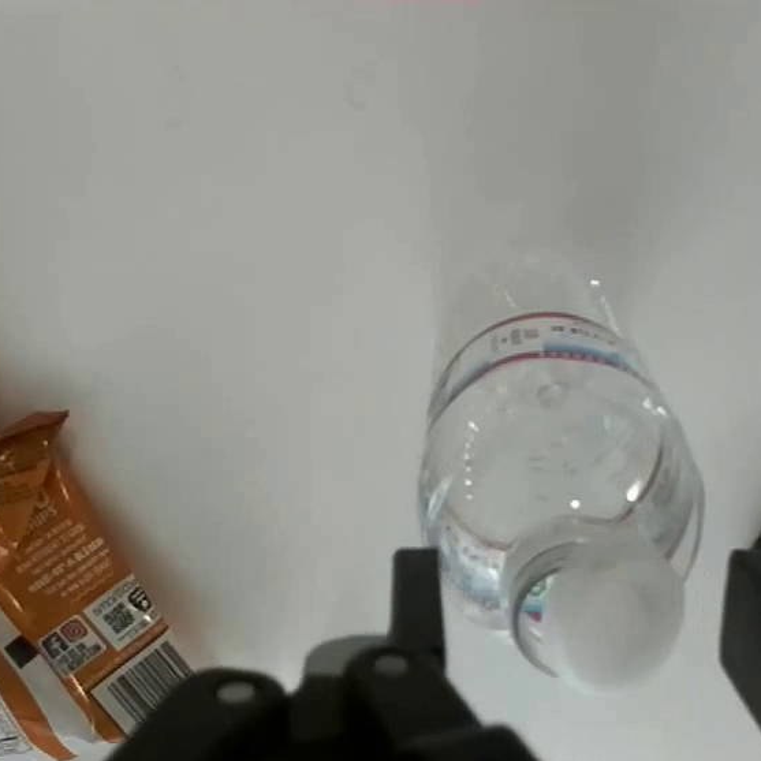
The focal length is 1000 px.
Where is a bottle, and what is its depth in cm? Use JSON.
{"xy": [558, 493], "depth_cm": 20.3}
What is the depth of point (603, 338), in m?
0.231
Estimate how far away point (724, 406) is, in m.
0.355
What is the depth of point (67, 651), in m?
0.362
